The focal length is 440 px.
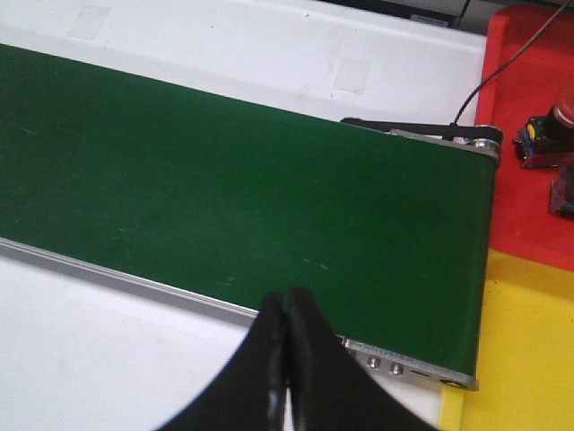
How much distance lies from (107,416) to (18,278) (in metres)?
0.128

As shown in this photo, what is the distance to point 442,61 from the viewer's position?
17.16 inches

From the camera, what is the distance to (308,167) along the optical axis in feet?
1.006

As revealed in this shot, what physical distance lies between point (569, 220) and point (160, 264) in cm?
32.1

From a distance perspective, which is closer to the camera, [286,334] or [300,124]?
[286,334]

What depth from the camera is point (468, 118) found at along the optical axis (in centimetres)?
39.7

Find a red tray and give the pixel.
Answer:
(530,117)

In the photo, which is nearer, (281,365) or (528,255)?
(281,365)

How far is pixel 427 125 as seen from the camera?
0.333 meters

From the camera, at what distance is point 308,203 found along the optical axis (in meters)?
0.295

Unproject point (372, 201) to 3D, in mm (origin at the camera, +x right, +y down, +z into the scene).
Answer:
(59, -3, 295)

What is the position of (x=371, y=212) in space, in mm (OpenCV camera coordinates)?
(58, 5, 292)

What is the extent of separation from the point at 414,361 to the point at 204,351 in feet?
0.496

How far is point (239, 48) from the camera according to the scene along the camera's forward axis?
1.459ft

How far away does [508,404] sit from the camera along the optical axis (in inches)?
11.96

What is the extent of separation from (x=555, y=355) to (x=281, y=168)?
236 millimetres

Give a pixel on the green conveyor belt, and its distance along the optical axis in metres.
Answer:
[243, 189], 0.300 metres

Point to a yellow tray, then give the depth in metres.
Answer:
(520,351), 0.318 metres

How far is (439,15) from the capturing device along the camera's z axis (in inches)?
18.04

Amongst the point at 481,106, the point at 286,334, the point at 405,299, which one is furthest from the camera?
the point at 481,106
